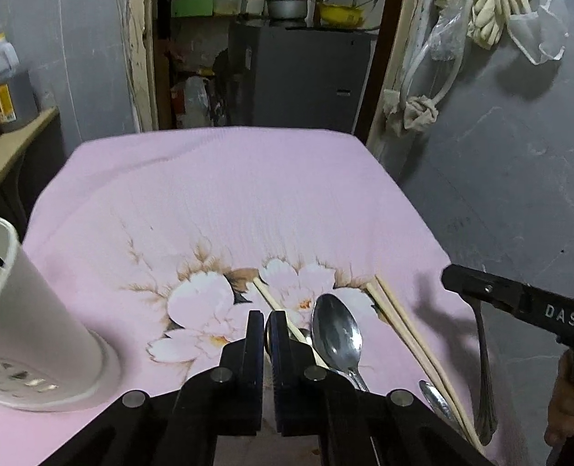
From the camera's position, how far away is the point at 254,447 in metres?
0.132

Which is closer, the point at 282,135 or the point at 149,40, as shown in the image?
the point at 282,135

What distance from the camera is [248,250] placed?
0.796ft

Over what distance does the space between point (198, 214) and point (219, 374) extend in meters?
0.210

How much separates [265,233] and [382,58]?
789 millimetres

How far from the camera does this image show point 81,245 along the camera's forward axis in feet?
0.685

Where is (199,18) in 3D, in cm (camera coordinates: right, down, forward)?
(-50.3, -134.5, 130.6)

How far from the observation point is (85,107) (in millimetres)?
504

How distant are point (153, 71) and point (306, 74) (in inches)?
24.48

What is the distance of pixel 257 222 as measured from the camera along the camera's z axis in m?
0.268

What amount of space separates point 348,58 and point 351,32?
4.88 inches

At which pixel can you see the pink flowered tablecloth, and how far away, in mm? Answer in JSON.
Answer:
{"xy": [224, 203], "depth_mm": 278}

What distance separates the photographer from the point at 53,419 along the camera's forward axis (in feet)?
0.357

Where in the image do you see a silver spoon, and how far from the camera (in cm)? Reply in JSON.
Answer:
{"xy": [336, 337], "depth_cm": 17.8}

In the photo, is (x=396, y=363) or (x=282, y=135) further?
(x=282, y=135)

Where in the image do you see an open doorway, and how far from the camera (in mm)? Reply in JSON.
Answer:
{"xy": [270, 43], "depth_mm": 840}

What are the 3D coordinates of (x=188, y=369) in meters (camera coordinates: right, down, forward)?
(-0.064, 0.090, 0.163)

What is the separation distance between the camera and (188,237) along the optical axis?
9.43 inches

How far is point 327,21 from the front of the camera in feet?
3.148

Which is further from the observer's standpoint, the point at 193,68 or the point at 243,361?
the point at 193,68
